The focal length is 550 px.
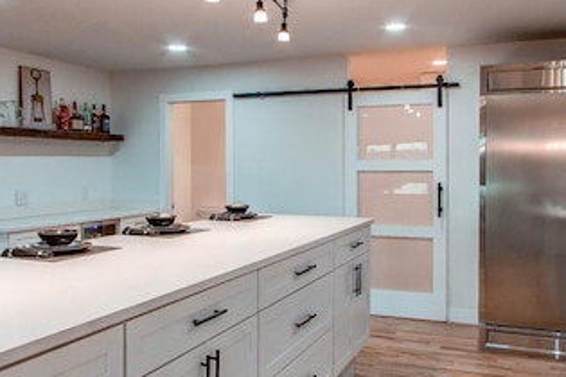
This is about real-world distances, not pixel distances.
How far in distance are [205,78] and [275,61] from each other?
0.76 m

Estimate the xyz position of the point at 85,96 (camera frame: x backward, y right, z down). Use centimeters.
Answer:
(-542, -195, -92)

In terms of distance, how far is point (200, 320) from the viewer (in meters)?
1.68

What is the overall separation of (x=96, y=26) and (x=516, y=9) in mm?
2777

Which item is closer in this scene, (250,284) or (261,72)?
(250,284)

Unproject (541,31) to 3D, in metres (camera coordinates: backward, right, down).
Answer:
(-3.88, 1.89, -1.15)

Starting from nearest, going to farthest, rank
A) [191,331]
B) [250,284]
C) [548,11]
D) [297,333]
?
[191,331], [250,284], [297,333], [548,11]

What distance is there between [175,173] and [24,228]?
2.35 meters

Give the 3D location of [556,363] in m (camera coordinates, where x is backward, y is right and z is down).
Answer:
(-3.59, 1.81, 1.15)

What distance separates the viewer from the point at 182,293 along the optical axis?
1590 millimetres

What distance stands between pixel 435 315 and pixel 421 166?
1.25m

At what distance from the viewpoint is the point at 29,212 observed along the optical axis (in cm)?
478

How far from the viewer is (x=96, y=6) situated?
10.7ft

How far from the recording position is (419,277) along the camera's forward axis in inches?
183

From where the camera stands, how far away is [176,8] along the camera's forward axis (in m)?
3.29

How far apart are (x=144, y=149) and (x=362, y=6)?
3136mm

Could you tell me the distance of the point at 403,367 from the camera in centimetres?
355

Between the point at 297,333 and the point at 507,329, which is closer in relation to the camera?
the point at 297,333

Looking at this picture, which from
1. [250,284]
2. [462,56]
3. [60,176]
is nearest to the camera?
[250,284]

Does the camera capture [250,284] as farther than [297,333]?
No

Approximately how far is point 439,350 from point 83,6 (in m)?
3.25

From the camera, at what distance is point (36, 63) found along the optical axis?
190 inches

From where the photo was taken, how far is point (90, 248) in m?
2.25
